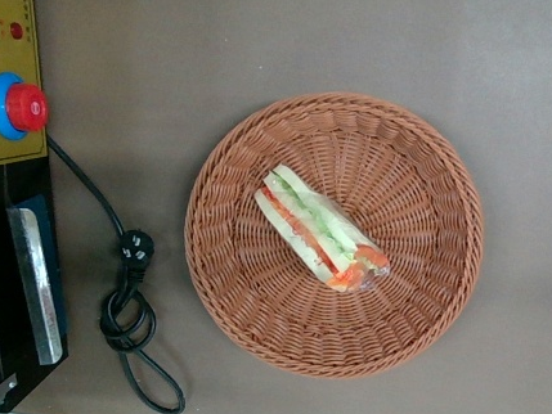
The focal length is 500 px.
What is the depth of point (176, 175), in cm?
52.6
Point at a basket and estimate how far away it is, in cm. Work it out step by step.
Pixel: (359, 149)
Endpoints: (185, 235), (481, 235)
Apparent span = 481 - 185 = 296 px
Physical span ≈ 29.4 cm
Depth = focal length · physical span / apparent span = 500 · 29.4 / 296 = 49.7 cm
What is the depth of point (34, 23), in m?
0.47
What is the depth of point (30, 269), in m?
0.45
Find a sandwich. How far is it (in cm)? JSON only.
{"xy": [341, 256], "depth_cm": 43.7}
